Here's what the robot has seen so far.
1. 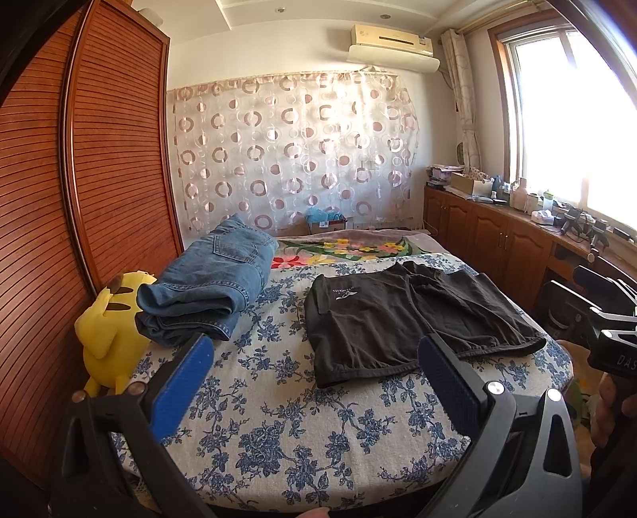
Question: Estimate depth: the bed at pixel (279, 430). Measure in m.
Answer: Around 0.22m.

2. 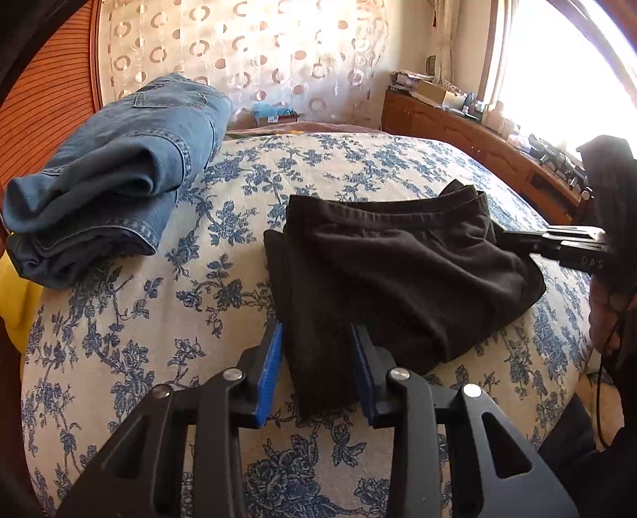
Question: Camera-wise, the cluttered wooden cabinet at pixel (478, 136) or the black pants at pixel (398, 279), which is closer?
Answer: The black pants.

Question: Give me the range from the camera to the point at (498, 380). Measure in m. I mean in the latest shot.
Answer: Around 0.11m.

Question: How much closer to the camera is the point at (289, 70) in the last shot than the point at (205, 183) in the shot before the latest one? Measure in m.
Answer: 0.51m.

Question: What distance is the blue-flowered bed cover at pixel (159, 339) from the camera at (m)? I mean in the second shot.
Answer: Around 0.12m.

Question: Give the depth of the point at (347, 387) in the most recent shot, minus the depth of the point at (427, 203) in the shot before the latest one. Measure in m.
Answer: -2.08m.

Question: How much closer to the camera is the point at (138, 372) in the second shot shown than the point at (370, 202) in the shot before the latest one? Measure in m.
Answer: 2.11m.

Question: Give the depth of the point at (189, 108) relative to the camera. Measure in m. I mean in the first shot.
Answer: Around 1.67m.

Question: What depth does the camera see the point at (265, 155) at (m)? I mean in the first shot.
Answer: Around 1.96m.

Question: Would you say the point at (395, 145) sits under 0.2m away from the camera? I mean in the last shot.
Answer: No.

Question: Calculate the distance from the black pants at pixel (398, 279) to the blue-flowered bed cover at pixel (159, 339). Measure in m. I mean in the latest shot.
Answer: Around 0.14m.

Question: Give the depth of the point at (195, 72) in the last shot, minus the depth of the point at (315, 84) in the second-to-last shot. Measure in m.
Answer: -0.50m.

